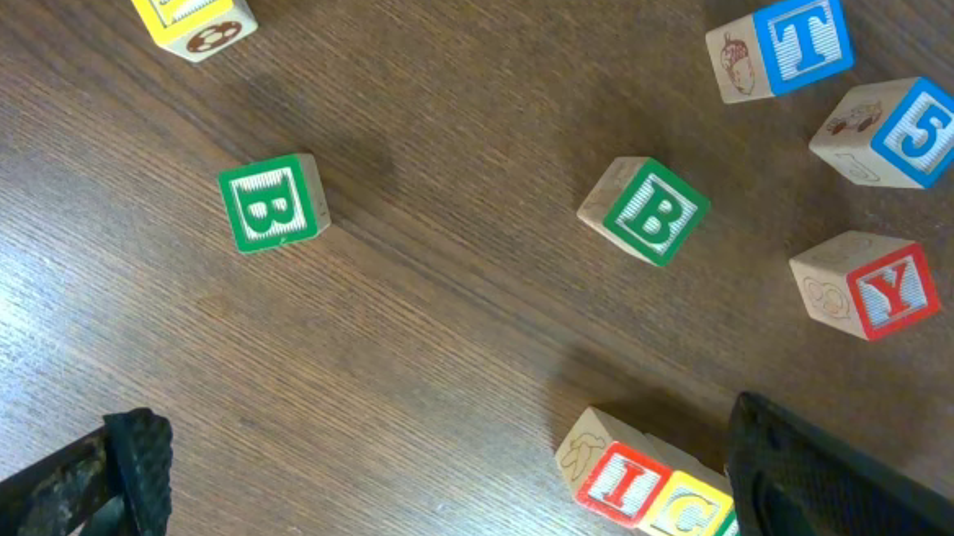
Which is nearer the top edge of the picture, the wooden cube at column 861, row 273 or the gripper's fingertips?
The wooden cube at column 861, row 273 is closer to the top edge than the gripper's fingertips.
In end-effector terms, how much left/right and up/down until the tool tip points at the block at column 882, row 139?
16.5 centimeters to the right and 2.4 centimeters up, then it's aligned.
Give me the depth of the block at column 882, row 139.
19.1 centimeters.
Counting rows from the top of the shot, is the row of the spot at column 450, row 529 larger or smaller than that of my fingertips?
The row number is larger for the spot at column 450, row 529.
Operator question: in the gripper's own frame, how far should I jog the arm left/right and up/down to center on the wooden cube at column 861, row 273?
In the gripper's own frame, pointing the fingers straight at the wooden cube at column 861, row 273 calls for a shift of 16.4 centimeters to the right and 2.4 centimeters down.
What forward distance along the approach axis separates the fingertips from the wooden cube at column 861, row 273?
About 10.5 centimeters along the axis.
